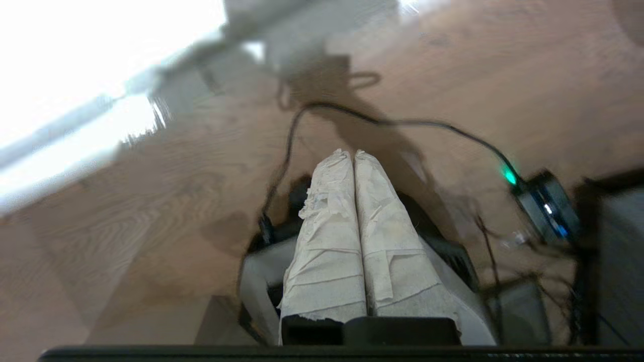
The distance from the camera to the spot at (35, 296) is 114.9 cm.
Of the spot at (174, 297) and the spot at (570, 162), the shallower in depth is the spot at (570, 162).
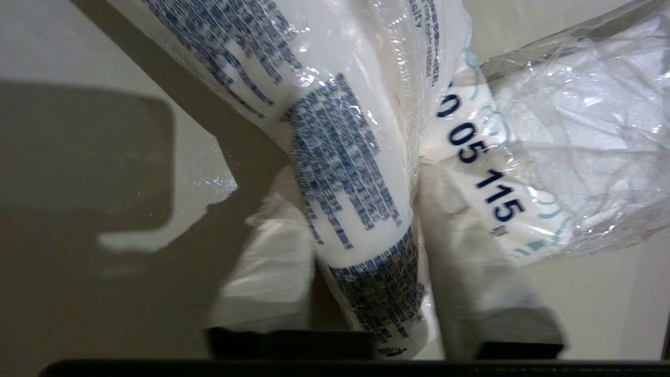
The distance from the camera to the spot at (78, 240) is 25.6 cm.
